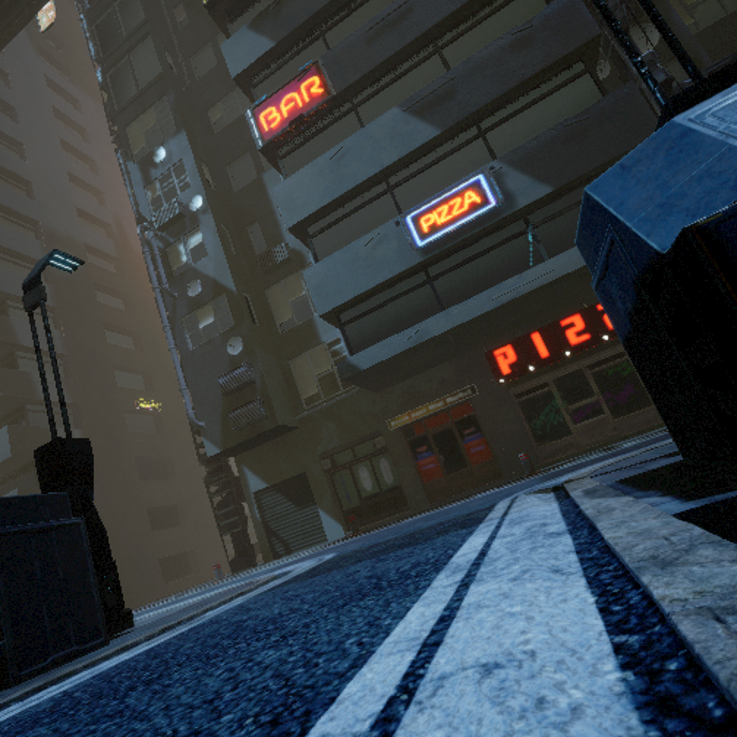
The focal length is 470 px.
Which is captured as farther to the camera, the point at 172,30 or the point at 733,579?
the point at 172,30

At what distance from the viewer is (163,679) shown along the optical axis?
7.28 feet

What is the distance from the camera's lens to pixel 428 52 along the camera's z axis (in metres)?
14.1

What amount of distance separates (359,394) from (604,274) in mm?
12284

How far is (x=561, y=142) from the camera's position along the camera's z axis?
1201 centimetres

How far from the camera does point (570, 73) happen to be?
1261 centimetres

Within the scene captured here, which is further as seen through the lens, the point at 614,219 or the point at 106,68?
the point at 106,68

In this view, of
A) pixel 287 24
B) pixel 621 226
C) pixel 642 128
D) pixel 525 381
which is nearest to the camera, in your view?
pixel 621 226

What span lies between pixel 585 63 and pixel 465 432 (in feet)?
32.4

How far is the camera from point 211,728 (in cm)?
128

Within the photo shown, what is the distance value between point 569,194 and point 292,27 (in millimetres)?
10278

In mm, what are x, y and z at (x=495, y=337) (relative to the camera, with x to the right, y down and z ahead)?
(3753, -841, 14467)

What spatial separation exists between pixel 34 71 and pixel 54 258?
120ft

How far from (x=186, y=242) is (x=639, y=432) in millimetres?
16145

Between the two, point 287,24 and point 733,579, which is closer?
point 733,579

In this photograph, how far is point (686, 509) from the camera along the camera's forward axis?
2135 mm

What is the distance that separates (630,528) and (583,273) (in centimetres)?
1099

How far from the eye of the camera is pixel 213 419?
15787 millimetres

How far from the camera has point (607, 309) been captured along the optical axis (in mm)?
4144

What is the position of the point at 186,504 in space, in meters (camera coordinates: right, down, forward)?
(-11.54, 8.70, 28.28)

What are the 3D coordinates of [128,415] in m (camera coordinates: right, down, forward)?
(-14.99, 2.99, 27.94)

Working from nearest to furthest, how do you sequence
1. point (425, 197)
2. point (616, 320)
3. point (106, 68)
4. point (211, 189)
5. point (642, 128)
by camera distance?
point (616, 320) < point (642, 128) < point (425, 197) < point (211, 189) < point (106, 68)

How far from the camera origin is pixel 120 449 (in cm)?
2548
